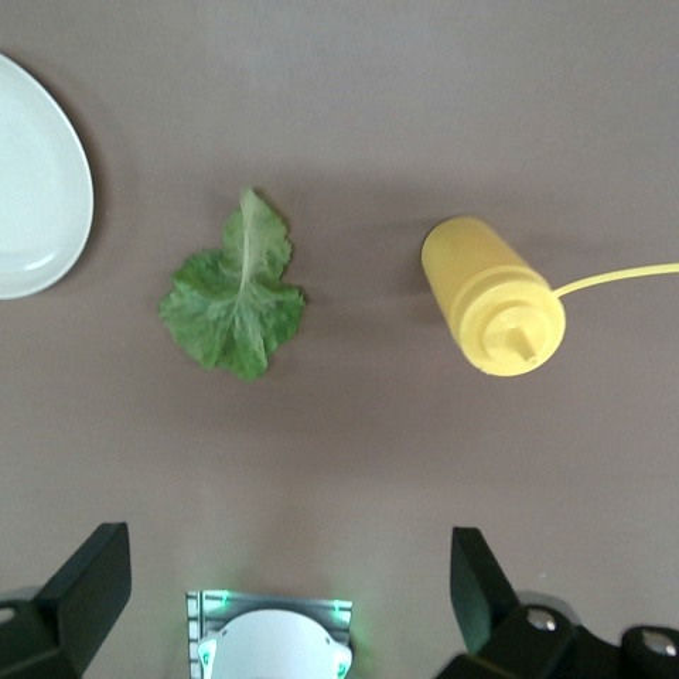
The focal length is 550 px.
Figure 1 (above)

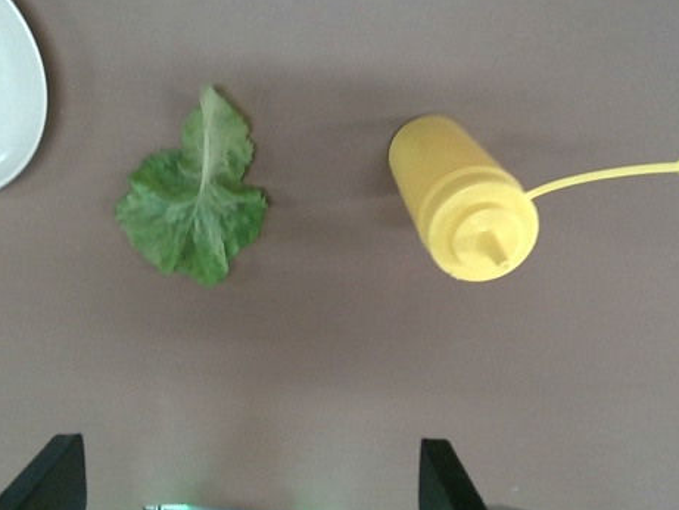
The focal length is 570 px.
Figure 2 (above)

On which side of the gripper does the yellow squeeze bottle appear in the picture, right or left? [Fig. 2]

right

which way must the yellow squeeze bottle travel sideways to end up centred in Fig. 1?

left

